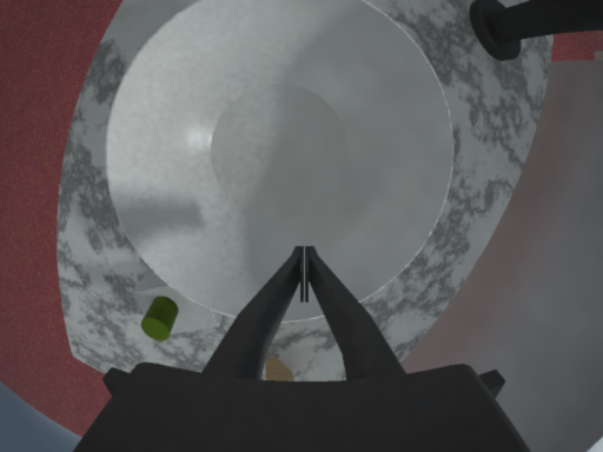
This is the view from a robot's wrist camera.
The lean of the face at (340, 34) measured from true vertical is 28 deg.
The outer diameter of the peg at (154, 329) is 3 centimetres.
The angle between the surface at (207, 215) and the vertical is 45 deg.
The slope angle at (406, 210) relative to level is 69 deg.
